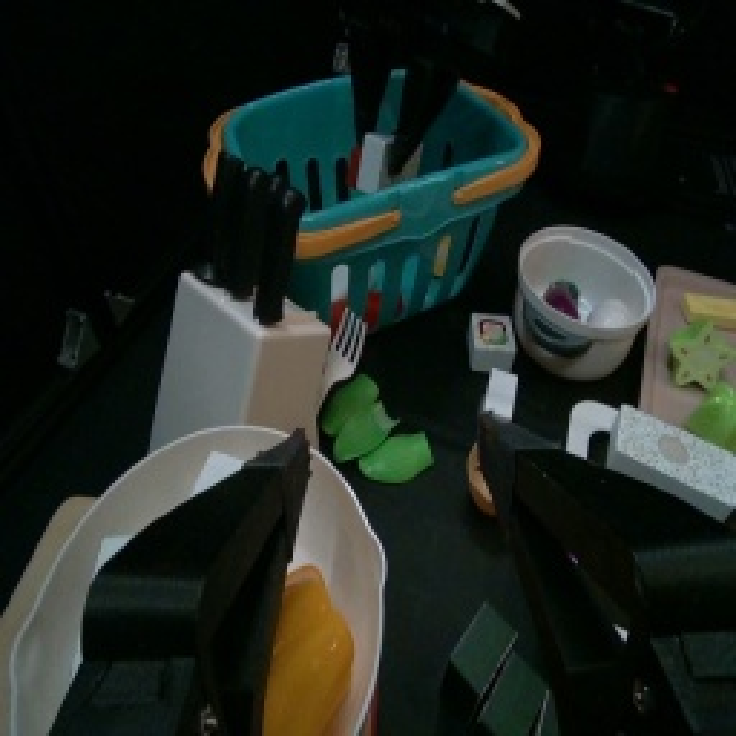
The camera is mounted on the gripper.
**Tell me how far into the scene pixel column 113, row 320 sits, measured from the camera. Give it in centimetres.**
42.3 centimetres from the camera.

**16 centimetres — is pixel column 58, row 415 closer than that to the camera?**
nope

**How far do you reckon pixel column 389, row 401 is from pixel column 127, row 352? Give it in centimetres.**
Best guess: 24.7 centimetres.

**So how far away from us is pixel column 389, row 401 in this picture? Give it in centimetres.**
I'd estimate 39.2 centimetres.

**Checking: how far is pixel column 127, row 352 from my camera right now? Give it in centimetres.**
About 42.0 centimetres from the camera.

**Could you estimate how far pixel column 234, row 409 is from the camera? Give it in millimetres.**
Around 244 millimetres.

